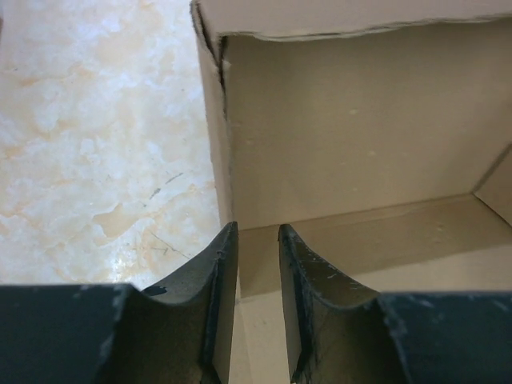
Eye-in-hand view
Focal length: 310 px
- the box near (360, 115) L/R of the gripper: right
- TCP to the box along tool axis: 8.1 centimetres
